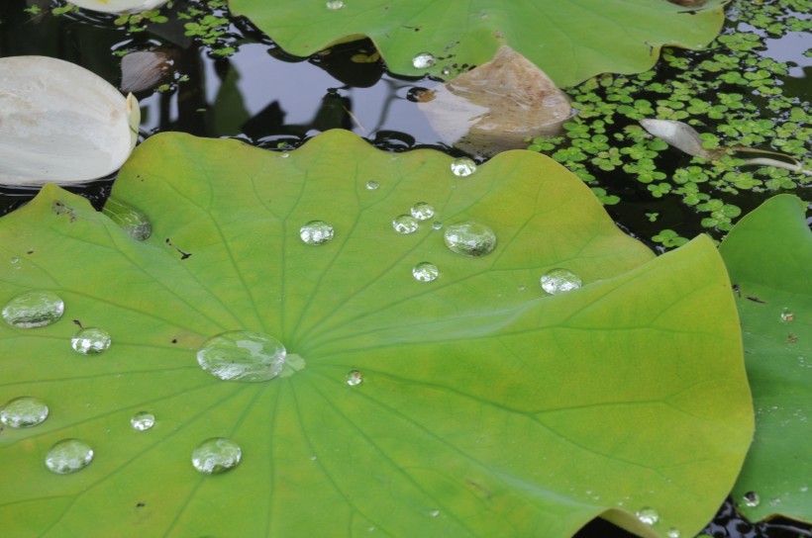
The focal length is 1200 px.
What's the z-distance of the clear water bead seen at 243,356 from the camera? ~38.6 centimeters
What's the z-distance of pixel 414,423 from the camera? ~37.0 centimeters
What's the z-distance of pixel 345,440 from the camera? ~36.5 centimeters
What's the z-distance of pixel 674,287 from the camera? ~36.9 centimeters
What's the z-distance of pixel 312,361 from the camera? ~38.6 centimeters
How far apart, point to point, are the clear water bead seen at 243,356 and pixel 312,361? ~2.2 centimeters
